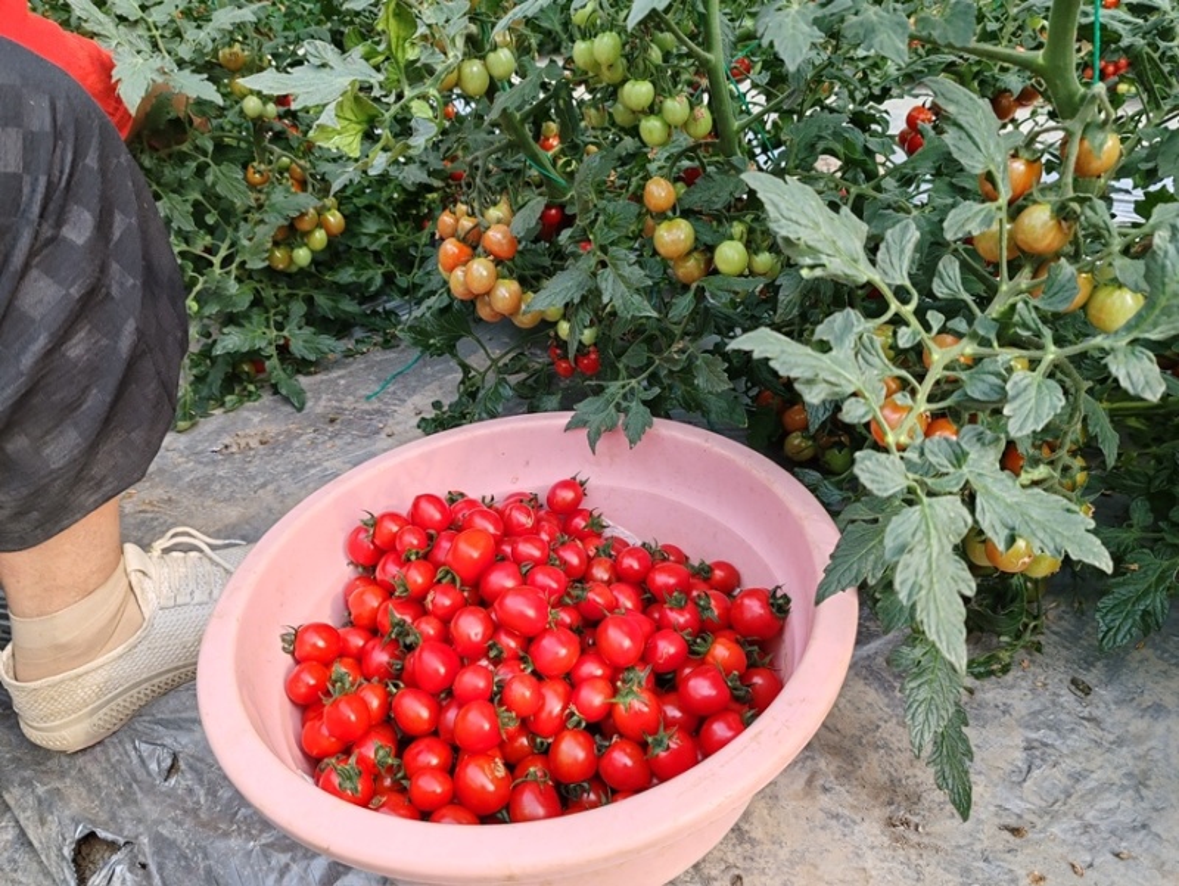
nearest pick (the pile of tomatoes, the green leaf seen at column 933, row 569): the green leaf
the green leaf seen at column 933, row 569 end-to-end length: 74 mm
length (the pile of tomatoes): 302 mm
